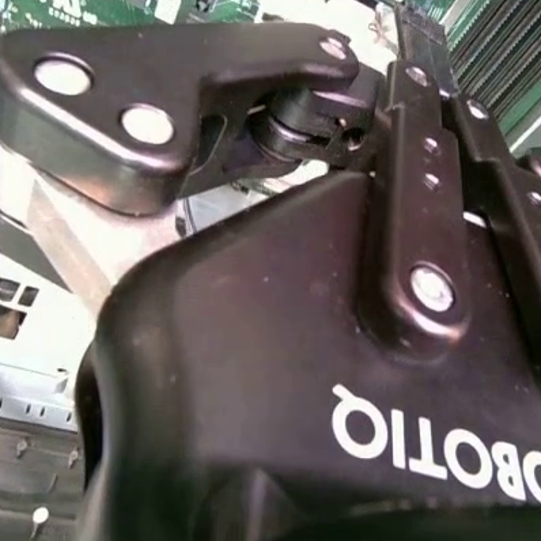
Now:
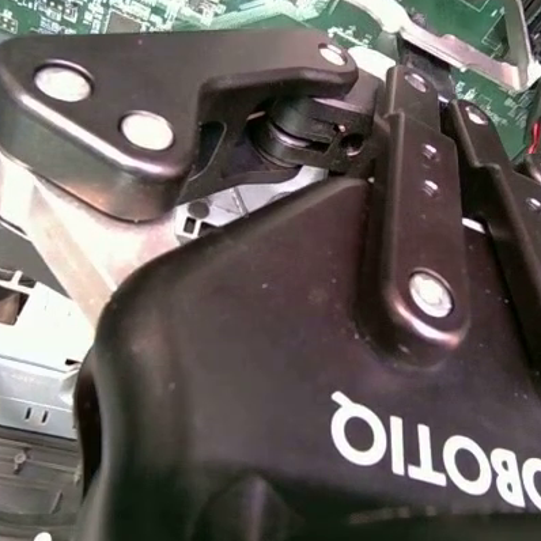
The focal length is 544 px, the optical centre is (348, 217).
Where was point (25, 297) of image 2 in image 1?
[23, 314]
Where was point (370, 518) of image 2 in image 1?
on the gripper
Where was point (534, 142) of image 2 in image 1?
hidden
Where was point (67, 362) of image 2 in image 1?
[59, 370]
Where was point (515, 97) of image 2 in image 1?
hidden
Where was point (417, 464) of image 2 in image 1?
on the gripper
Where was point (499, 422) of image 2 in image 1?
on the gripper
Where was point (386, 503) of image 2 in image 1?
on the gripper
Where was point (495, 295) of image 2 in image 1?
on the gripper
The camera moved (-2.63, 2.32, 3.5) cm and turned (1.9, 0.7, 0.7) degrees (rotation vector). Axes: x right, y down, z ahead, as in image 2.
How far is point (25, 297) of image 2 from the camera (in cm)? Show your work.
Match in image 1: (23, 314)
Lens distortion: small
Corrected for the turn = (23, 314) rotated by (-1.9, -0.7, -0.7) degrees = (13, 338)
Disparity in y = 338 - 297 = 41 px
Pixels from centre = 338 - 217 = 121 px
Depth = (focal length * move down - pixels from centre * move ahead) / disparity = (544 * 2.32 - 121 * 3.5) / 41 = (1262.08 - 423.5) / 41 = 838.58 / 41 = 20.5 cm
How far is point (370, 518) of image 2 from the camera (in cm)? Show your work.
Match in image 1: it moves with the camera, so can't triangulate
Depth by eye: about 4.7 cm
